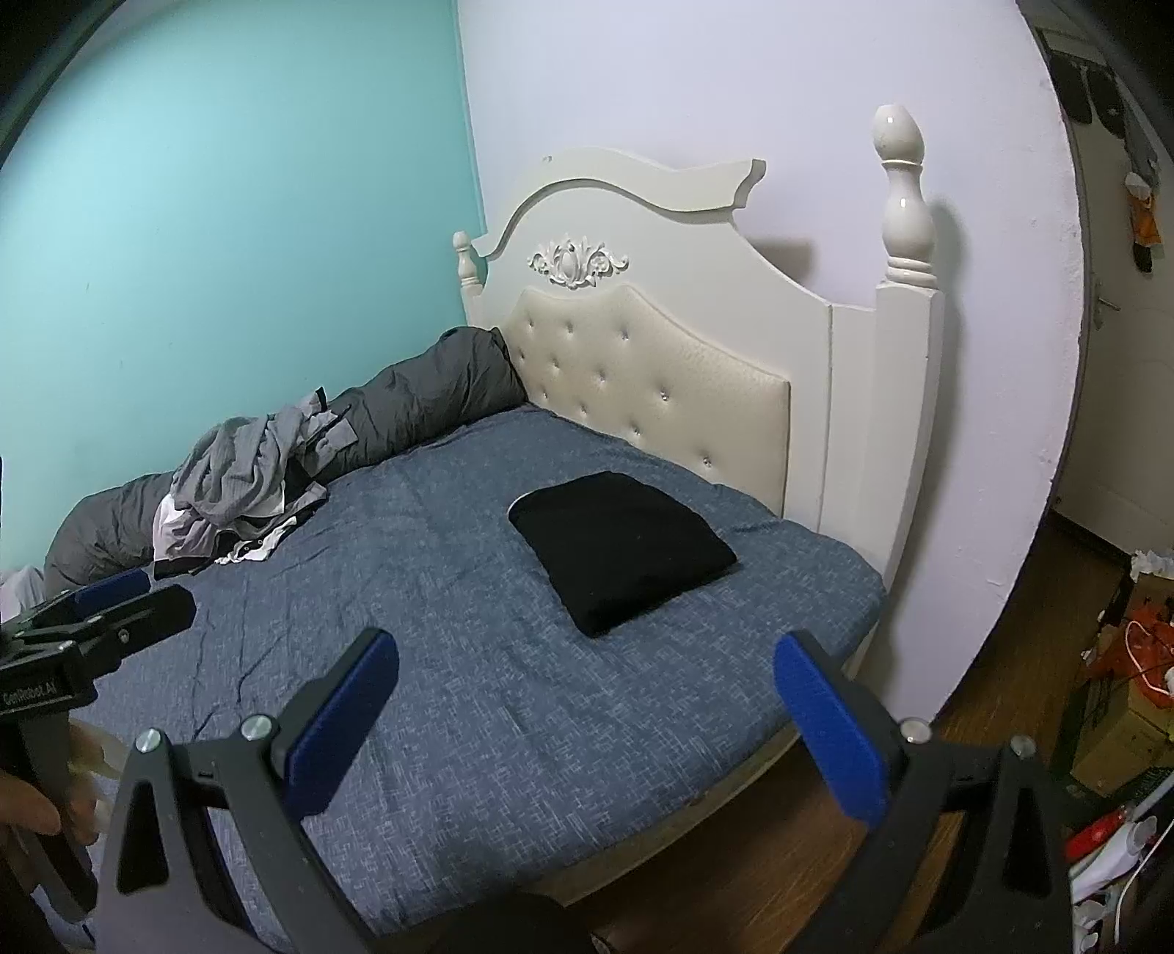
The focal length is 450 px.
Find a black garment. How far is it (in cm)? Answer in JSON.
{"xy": [617, 548], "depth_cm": 57.7}
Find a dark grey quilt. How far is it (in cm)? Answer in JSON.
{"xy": [527, 743], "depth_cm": 40.1}
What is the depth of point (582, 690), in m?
0.45
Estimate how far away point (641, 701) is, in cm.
42.5
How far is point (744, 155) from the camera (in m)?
0.50
